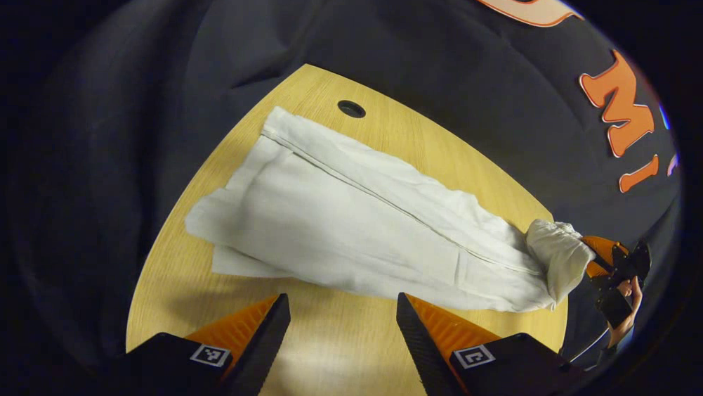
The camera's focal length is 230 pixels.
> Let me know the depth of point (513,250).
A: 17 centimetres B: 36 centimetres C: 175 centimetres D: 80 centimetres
B: 36 centimetres
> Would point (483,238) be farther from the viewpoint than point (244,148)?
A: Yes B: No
A: Yes
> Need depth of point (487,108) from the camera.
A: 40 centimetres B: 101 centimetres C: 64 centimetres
A: 40 centimetres
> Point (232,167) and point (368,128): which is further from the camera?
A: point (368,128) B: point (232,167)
A: point (368,128)
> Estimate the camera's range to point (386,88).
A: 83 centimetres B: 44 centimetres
B: 44 centimetres
